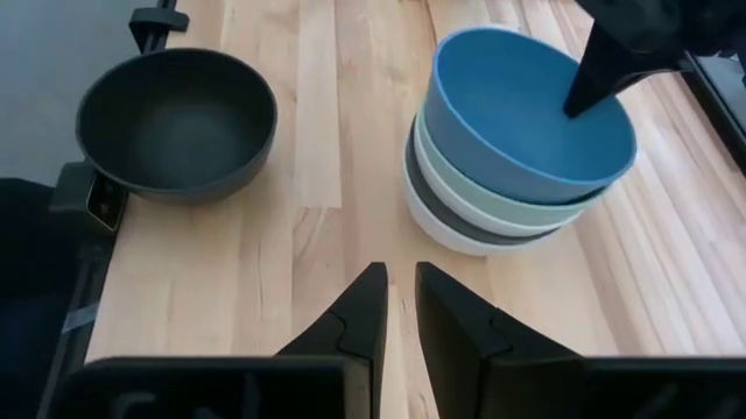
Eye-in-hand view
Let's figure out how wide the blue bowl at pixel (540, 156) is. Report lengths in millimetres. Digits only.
145
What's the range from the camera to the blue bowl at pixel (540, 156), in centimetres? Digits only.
31.9
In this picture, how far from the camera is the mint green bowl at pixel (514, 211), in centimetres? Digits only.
24.6
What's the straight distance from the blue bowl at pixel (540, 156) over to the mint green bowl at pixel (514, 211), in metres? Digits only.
0.100
